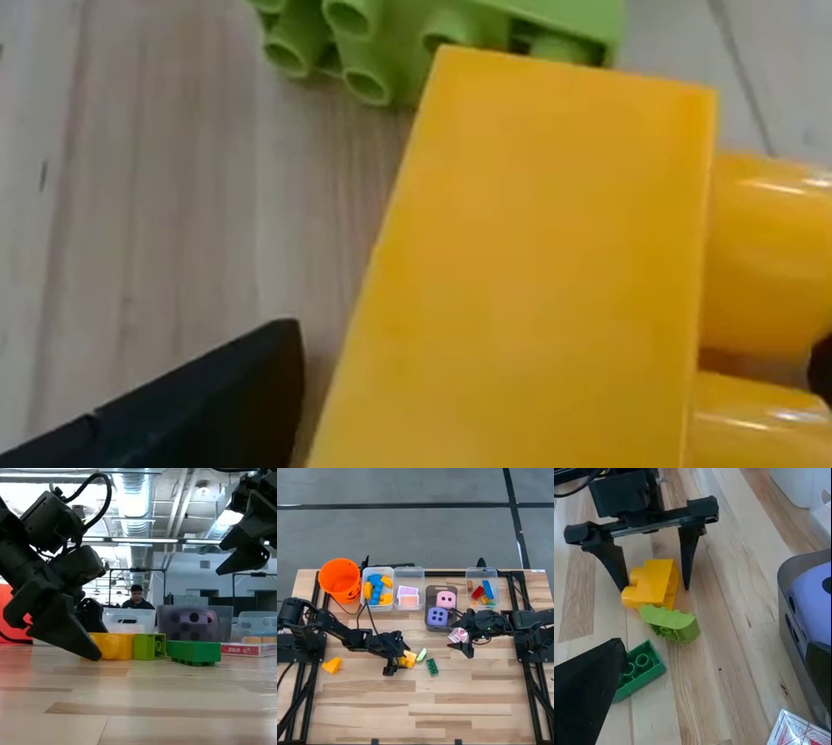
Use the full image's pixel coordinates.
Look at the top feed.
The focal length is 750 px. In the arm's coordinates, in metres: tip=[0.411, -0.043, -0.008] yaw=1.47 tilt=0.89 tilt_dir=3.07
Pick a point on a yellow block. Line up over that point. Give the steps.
Yellow block: at (553, 339)
Going straight down, the gripper lands at: (571, 355)
Offset right in the picture ≈ -0.003 m
Offset up in the picture ≈ -0.009 m (measured in the arm's xy plane; from this camera angle, the point appears above the landing spot)
Picture right, in the arm's axes = (cos(yaw), sin(yaw)) = (cos(1.47), sin(1.47)) = (0.101, 0.995)
Picture up, in the arm's axes = (-sin(yaw), cos(yaw)) = (-0.995, 0.101)
Move = offset right * picture right + offset up * picture up = -0.003 * (0.101, 0.995) + (-0.009) * (-0.995, 0.101) = (0.009, -0.004) m
New position = tip + move = (0.411, -0.043) + (0.009, -0.004) = (0.420, -0.047) m
Length of the move = sqrt(0.009^2 + (-0.004)^2) = 0.010 m
Lined up already (within 0.02 m)? 0.010 < 0.02, so yes
